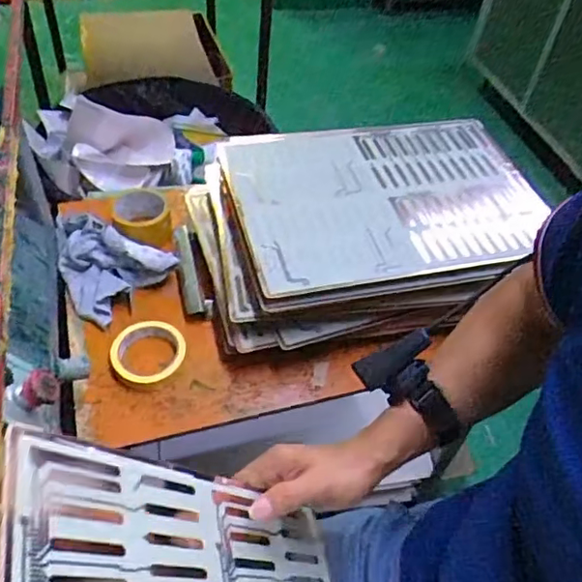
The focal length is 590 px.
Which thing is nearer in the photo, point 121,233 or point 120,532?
point 120,532

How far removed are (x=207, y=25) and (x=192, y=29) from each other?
5.1 centimetres

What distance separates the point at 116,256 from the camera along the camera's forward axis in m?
0.84

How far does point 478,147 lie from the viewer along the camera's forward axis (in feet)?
3.04

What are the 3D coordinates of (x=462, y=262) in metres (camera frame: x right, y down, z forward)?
(0.226, -0.037, 0.774)

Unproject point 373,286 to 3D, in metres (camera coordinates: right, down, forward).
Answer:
(0.105, -0.006, 0.747)

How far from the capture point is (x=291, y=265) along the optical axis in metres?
0.76

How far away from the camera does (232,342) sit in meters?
0.75

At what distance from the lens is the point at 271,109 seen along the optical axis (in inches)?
80.51

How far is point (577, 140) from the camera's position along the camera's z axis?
6.315ft

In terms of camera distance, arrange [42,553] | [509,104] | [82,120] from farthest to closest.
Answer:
[509,104], [82,120], [42,553]

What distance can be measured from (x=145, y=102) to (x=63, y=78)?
1082mm

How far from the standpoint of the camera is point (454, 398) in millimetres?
497

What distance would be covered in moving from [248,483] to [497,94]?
184.6 centimetres

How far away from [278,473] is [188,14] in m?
1.76

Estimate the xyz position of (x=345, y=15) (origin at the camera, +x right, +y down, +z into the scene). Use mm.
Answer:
(209, -1055, 2259)

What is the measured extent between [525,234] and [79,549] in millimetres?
699

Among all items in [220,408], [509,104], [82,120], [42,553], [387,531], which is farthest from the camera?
[509,104]

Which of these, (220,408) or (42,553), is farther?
(220,408)

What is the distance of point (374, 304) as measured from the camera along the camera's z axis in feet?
2.52

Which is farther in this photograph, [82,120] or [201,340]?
[82,120]

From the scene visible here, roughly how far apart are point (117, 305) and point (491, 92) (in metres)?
1.62

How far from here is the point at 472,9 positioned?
2.44 metres
